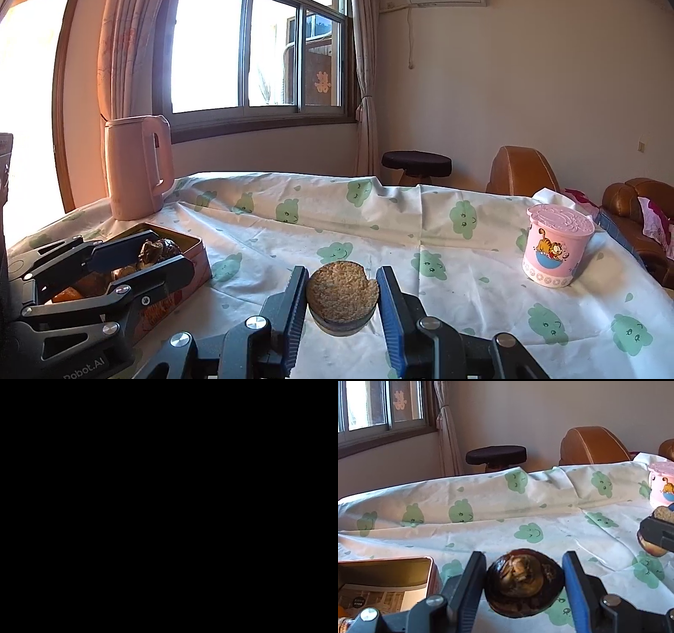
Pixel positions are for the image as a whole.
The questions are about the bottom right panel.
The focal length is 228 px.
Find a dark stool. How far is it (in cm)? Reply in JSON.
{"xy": [497, 456], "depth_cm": 201.3}
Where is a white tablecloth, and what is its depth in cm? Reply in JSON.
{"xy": [493, 513], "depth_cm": 39.9}
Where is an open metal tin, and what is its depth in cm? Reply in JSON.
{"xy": [382, 567], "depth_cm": 21.5}
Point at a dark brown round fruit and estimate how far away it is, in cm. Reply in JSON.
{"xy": [525, 589], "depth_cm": 10.0}
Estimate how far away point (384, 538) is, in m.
0.327
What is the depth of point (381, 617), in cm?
6.3
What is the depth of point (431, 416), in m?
2.103
